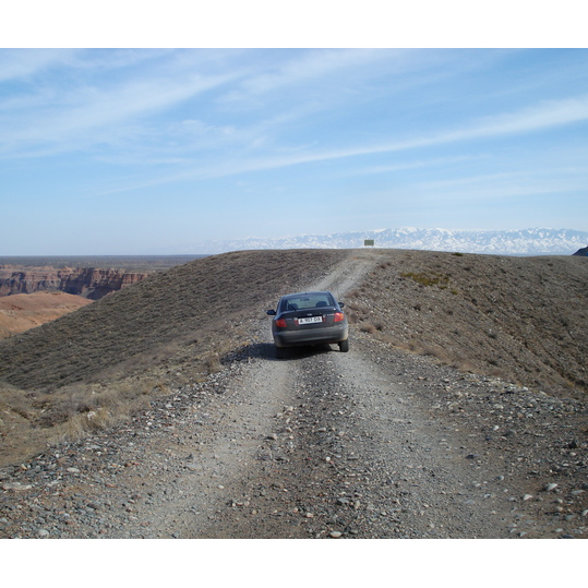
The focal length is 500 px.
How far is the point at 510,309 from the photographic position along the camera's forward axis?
105ft

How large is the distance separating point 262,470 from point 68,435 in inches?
151

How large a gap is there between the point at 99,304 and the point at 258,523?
42732 mm

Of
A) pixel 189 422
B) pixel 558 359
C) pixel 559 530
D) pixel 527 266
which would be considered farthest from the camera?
pixel 527 266

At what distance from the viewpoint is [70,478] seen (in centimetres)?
586

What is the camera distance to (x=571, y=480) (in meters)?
5.17

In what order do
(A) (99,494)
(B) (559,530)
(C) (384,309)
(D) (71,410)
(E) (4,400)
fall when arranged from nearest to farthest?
(B) (559,530)
(A) (99,494)
(D) (71,410)
(E) (4,400)
(C) (384,309)

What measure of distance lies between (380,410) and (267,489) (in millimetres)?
3465

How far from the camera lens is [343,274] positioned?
30693 millimetres

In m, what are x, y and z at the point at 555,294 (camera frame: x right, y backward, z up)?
(18.98, -36.62, 0.00)

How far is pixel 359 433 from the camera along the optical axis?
289 inches

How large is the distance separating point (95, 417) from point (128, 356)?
19.0 metres

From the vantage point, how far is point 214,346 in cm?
1785

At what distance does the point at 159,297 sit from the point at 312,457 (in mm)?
36093

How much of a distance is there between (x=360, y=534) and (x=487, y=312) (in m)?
28.5

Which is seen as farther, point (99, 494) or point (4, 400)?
point (4, 400)

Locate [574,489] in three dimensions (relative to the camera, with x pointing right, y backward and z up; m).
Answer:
(2.75, -4.97, -1.92)

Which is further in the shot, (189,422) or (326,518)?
(189,422)

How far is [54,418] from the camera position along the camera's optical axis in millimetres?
13185

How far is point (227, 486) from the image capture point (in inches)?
223

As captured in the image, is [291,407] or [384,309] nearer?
[291,407]

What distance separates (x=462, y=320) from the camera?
1069 inches

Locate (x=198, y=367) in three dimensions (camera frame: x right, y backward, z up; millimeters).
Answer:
(-2764, -14315, -2104)
